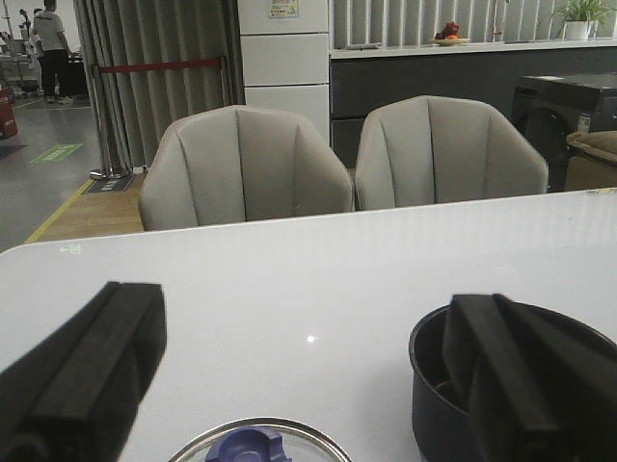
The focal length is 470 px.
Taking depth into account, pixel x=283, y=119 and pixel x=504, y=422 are 1142 millimeters apart.
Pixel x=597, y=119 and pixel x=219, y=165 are 1585 millimeters apart.
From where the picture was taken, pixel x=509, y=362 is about 91 millimeters away.
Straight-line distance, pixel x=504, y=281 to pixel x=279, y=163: 646 millimeters.
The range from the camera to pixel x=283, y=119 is 1191 millimeters.
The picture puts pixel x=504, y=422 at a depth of 84 millimeters.
